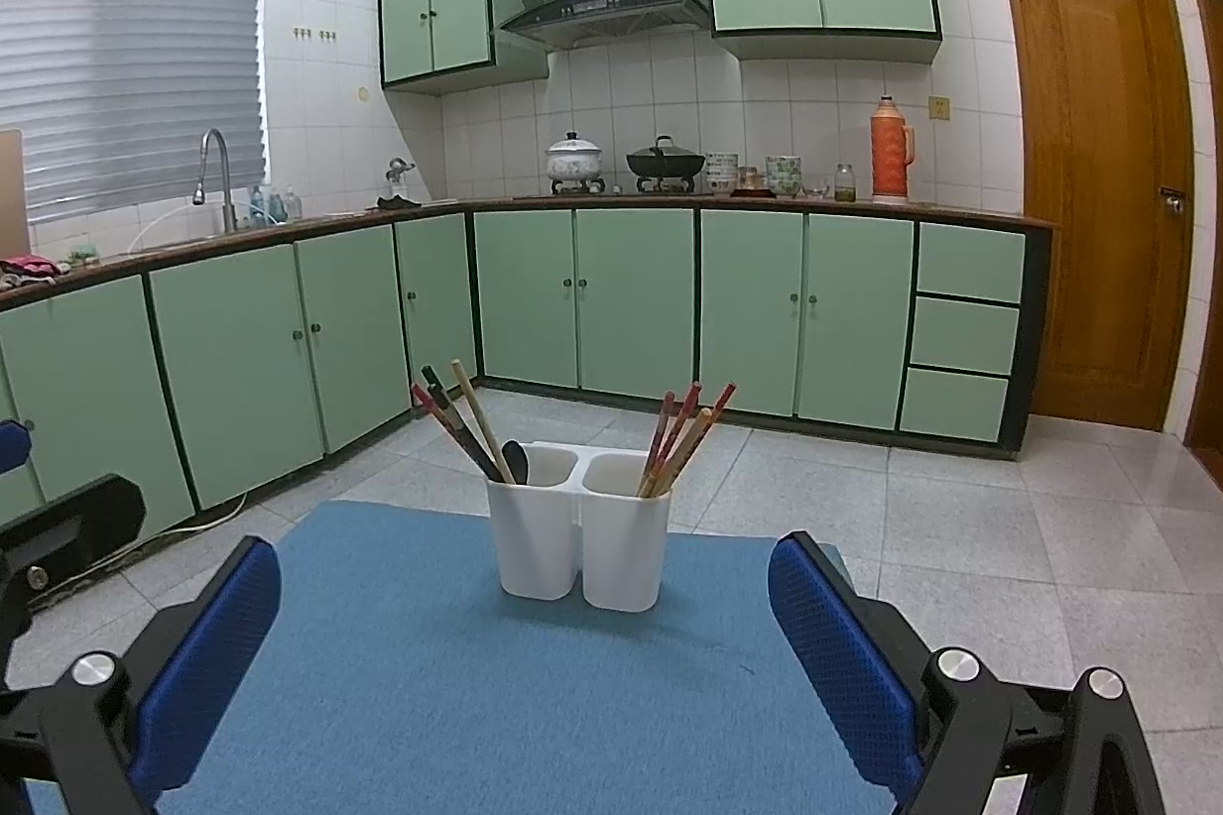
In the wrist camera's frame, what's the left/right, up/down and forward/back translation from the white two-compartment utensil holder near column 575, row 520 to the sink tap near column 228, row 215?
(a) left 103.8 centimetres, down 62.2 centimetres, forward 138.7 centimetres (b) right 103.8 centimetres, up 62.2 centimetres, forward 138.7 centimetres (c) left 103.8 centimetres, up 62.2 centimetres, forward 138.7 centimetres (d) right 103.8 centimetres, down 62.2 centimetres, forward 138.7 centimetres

c

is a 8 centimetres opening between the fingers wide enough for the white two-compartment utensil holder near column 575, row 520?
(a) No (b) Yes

a

